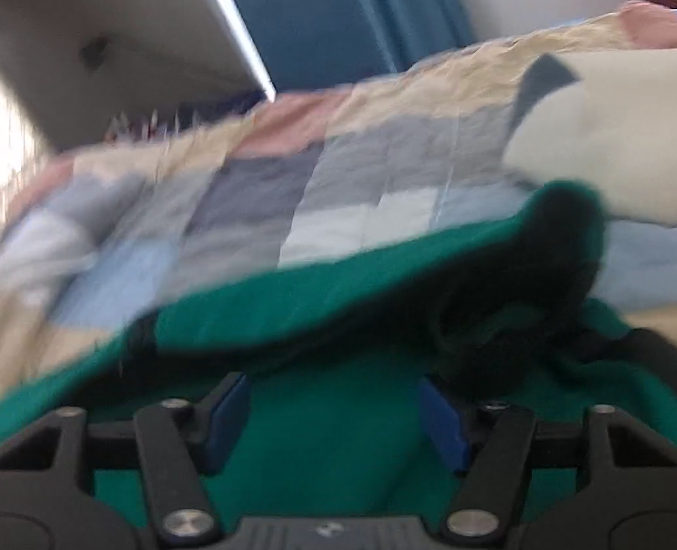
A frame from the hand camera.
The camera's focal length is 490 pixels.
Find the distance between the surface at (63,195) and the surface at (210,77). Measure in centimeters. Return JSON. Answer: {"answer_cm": 88.1}
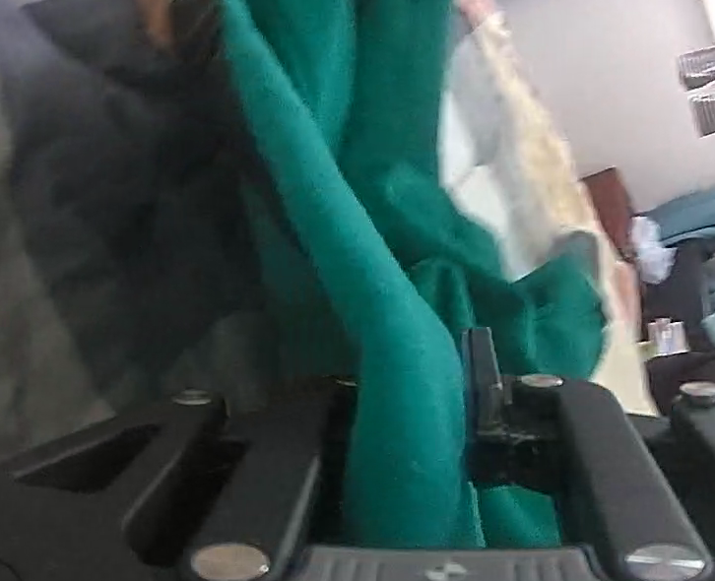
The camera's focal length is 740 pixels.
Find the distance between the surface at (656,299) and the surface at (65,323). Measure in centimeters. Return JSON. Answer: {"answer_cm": 233.8}
